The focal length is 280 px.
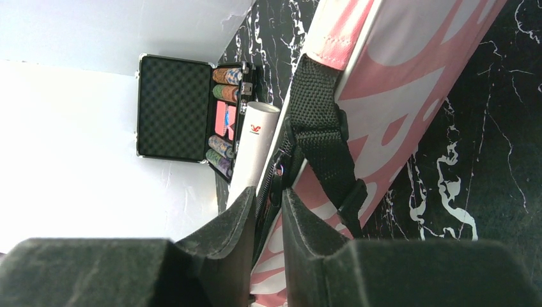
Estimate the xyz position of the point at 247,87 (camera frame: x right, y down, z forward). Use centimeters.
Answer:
(-5.5, -15.7, 62.9)

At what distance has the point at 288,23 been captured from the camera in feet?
1.744

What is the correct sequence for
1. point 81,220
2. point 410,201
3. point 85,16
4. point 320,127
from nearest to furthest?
1. point 320,127
2. point 410,201
3. point 85,16
4. point 81,220

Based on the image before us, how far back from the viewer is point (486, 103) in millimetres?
249

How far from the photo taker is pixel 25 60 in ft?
2.528

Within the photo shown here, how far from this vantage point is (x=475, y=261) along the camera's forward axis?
32 mm

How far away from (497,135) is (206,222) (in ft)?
2.672

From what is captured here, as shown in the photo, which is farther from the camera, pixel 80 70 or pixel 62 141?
pixel 80 70

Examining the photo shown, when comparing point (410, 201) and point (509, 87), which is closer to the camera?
point (509, 87)

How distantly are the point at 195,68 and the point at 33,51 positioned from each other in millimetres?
430

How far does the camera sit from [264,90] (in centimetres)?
61.5

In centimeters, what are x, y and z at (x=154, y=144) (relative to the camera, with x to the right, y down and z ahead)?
(-34.7, -3.6, 82.2)

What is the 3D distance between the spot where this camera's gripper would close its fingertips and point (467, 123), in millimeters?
227

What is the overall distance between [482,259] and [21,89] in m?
1.027

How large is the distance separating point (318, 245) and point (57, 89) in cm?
98.0

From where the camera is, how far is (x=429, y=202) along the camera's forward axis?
0.965ft

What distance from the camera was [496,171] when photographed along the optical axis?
24.2cm

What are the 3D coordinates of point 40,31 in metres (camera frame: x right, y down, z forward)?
(-0.578, -0.312, 0.684)

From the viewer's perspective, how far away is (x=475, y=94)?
0.842ft

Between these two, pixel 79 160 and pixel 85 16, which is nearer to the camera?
pixel 85 16

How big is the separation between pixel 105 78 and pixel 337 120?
37.10 inches

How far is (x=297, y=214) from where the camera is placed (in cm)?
10.1

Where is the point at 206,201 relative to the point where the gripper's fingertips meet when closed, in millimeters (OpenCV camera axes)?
(-214, 129, 773)

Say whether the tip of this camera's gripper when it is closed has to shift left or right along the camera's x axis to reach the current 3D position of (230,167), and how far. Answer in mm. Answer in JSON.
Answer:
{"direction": "left", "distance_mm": 99}

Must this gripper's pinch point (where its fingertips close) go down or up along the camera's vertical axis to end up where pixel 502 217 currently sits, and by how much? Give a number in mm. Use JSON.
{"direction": "down", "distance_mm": 34}

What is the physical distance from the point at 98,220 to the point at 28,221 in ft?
0.493

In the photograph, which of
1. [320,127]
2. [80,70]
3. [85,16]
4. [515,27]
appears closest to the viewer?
[320,127]
